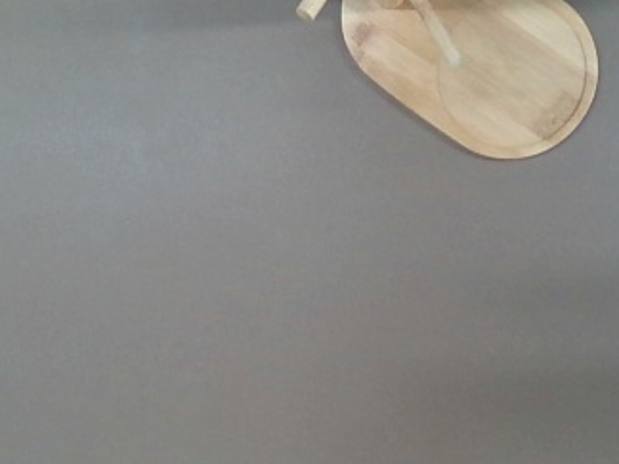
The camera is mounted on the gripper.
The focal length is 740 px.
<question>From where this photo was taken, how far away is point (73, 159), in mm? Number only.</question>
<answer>649</answer>
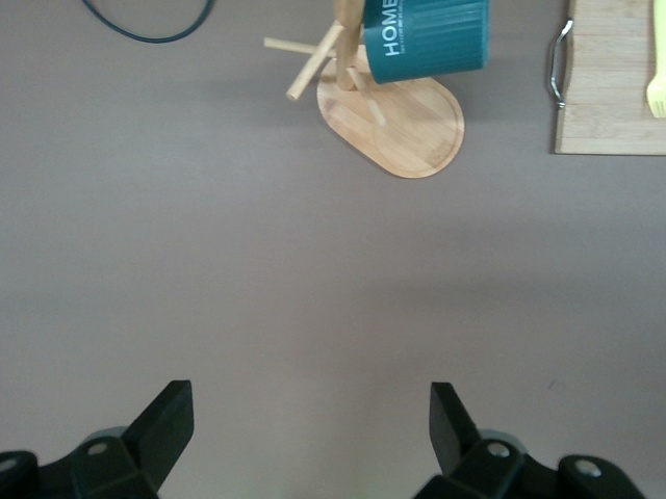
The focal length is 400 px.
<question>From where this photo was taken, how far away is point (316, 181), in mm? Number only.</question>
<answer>591</answer>
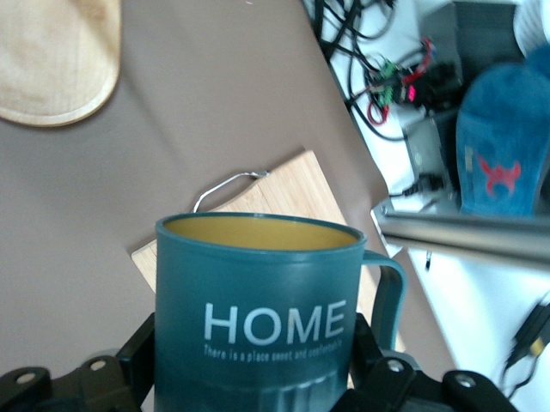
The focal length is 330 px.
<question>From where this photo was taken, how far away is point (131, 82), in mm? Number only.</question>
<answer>338</answer>
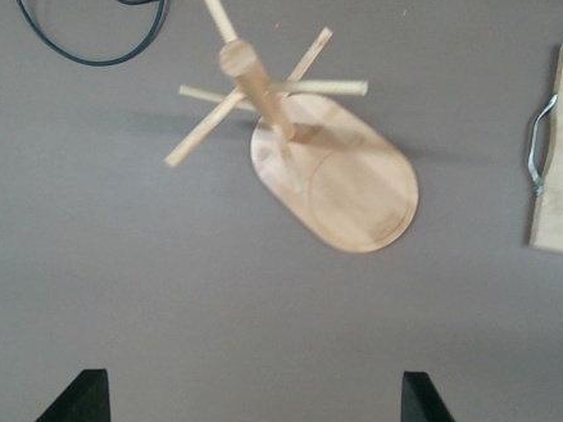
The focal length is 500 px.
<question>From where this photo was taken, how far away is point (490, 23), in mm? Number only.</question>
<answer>588</answer>
